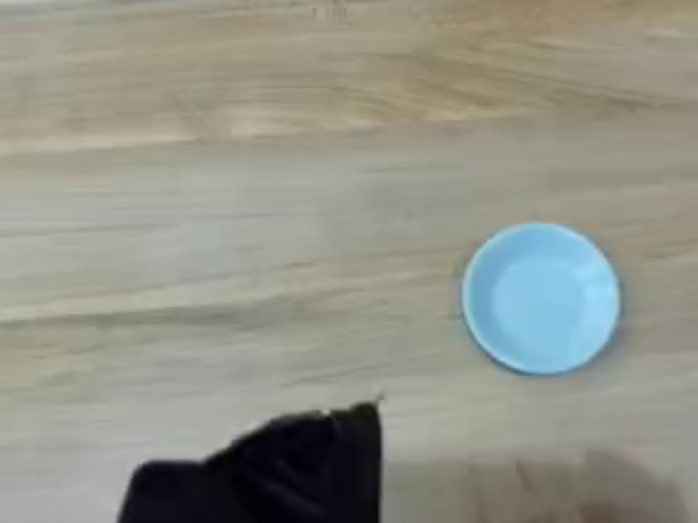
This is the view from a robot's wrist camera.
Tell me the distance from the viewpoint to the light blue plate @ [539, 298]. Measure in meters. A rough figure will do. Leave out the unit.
0.46
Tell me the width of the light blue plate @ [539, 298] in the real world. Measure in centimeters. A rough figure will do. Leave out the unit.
8
